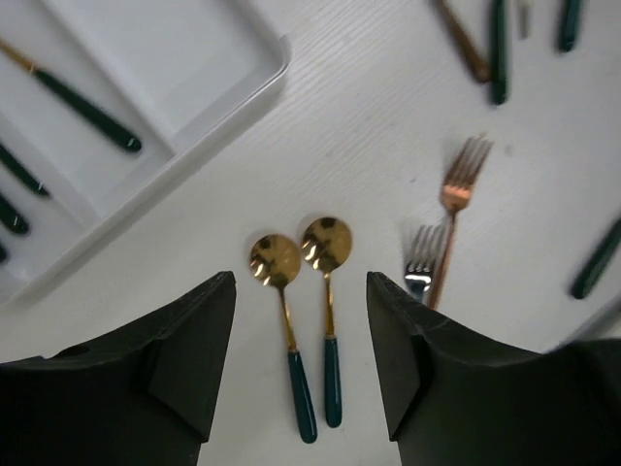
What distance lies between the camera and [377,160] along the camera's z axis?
12.12 inches

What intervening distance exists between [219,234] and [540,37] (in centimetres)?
30.7

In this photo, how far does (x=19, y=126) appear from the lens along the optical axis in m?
0.27

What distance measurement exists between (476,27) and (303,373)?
1.038 feet

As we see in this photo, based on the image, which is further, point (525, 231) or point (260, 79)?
point (525, 231)

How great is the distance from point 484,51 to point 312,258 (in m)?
0.22

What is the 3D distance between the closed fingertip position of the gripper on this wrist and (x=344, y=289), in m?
0.18

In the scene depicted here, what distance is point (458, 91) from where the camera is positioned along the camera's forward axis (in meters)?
0.31

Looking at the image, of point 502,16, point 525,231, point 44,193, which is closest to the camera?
point 44,193

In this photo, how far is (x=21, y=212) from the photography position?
277 mm

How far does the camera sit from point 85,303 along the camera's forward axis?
0.30 metres

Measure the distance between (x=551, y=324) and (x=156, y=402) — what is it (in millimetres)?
377

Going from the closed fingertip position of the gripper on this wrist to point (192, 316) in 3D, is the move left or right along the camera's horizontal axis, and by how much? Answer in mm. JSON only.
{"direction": "left", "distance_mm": 26}

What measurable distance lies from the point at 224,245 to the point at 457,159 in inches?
8.02

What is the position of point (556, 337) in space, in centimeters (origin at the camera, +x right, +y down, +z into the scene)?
(22.9, 9.3, 35.4)

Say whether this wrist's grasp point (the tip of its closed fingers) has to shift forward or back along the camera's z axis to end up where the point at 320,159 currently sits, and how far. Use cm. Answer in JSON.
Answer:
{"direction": "forward", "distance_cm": 15.3}

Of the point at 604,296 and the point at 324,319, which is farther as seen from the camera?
the point at 604,296

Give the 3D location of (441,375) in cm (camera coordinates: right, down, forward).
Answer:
(2.1, 2.3, 6.3)

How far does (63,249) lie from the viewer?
0.936ft

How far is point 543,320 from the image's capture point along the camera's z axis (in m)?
0.35

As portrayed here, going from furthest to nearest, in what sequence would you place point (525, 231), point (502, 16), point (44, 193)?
1. point (525, 231)
2. point (502, 16)
3. point (44, 193)

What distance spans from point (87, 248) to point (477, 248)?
0.32 m

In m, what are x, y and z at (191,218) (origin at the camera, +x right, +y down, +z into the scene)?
(-0.095, -0.015, 0.297)

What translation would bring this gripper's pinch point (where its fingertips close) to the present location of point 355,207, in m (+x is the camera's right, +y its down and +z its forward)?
(0.040, -0.042, 0.162)

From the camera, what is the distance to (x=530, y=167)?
32.5 centimetres

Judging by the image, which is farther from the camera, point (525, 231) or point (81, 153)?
point (525, 231)

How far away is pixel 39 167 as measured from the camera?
273 millimetres
